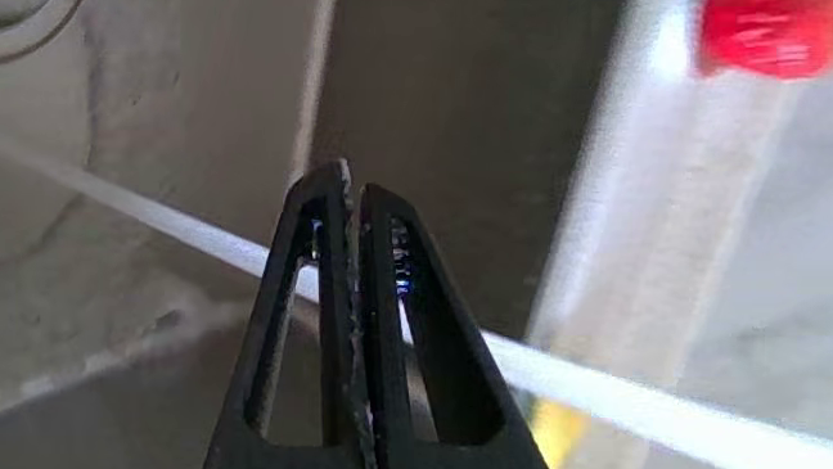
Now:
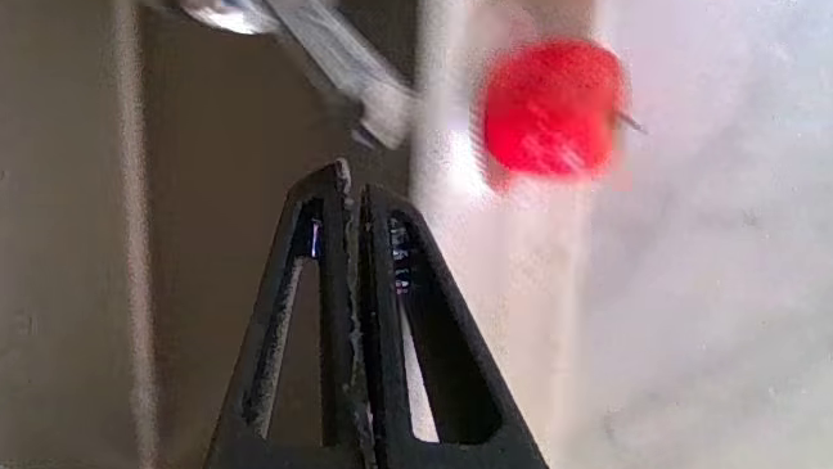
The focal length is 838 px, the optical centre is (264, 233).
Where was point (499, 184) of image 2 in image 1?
[702, 68]
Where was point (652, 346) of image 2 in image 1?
[816, 270]
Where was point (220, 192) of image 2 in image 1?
[408, 31]
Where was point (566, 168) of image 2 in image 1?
[778, 66]
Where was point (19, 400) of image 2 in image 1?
[182, 194]
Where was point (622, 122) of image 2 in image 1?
out of view
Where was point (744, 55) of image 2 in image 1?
out of view
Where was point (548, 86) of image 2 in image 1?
out of view
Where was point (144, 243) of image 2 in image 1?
[320, 71]
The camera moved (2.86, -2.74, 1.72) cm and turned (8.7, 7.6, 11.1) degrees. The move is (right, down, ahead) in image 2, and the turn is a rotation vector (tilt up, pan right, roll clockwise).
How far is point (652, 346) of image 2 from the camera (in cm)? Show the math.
Same point in image 1: (816, 270)
Lens distortion: small
Corrected for the turn = (816, 270) rotated by (-8.7, -7.6, -11.1) degrees = (682, 300)
Disparity in y = 300 - 346 = -46 px
Pixels from centre = 300 - 233 = 67 px
Depth = (focal length * move down - pixels from centre * move ahead) / disparity = (838 * (-2.74) - 67 * 1.72) / (-46) = (-2296.12 - 115.24) / (-46) = -2411.36 / (-46) = 52.4 cm
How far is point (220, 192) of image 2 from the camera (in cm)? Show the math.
Same point in image 1: (408, 31)
Lens distortion: small
Corrected for the turn = (408, 31) rotated by (-8.7, -7.6, -11.1) degrees = (266, 150)
Disparity in x = 266 - 220 = 46 px
Pixels from centre = 266 - 264 = 2 px
Depth = (focal length * move right - pixels from centre * move ahead) / disparity = (838 * 2.86 - 2 * 1.72) / 46 = (2396.68 - 3.44) / 46 = 2393.24 / 46 = 52.0 cm
